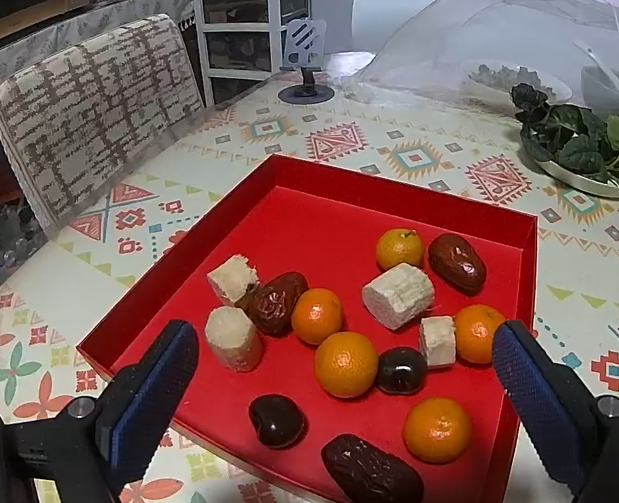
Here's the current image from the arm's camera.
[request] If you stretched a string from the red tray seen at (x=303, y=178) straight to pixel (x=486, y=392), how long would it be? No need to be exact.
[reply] About 9in.
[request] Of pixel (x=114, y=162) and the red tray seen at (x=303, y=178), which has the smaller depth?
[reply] The red tray seen at (x=303, y=178).
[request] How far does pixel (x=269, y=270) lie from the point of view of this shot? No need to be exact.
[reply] About 11in.
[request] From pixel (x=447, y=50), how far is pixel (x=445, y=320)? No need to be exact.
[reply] About 17in.
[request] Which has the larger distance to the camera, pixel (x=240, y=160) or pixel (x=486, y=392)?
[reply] Pixel (x=240, y=160).
